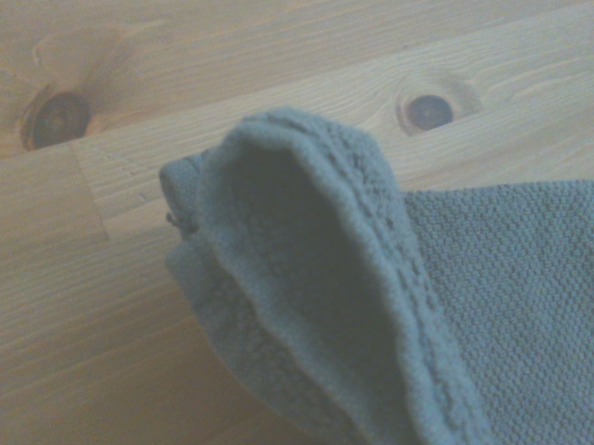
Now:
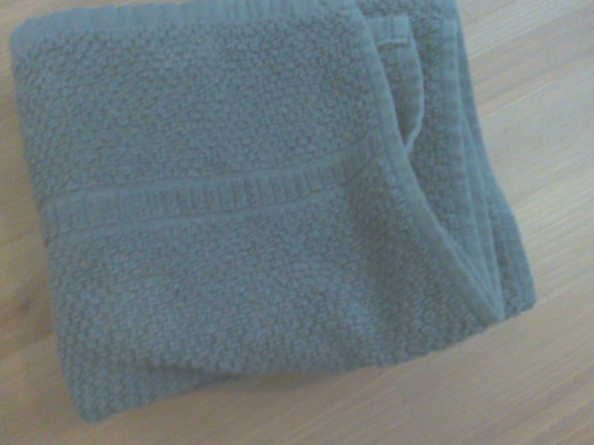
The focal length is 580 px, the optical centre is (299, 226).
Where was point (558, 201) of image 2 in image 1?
out of view
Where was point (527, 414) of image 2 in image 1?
out of view
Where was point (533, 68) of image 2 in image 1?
out of view
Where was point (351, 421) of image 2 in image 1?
out of view
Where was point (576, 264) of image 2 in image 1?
out of view
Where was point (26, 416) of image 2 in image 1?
out of view
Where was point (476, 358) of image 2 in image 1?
out of view
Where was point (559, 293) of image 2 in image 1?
out of view
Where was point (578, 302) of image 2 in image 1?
out of view
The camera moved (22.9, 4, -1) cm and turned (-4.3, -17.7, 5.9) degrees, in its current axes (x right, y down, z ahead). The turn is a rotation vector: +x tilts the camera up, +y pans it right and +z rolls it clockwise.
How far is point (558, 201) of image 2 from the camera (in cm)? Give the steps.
Same point in image 1: out of view, so can't triangulate
Depth ≈ 29.5 cm
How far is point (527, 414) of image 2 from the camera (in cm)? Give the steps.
Same point in image 1: out of view, so can't triangulate
Depth ≈ 28.0 cm
